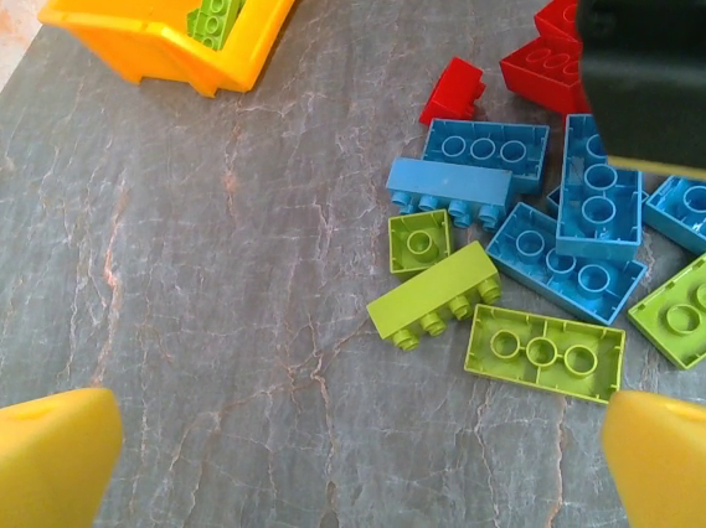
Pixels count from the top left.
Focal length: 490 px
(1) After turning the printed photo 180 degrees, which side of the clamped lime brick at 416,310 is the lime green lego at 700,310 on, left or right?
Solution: left
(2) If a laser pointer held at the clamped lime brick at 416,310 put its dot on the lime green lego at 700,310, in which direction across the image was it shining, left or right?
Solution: right
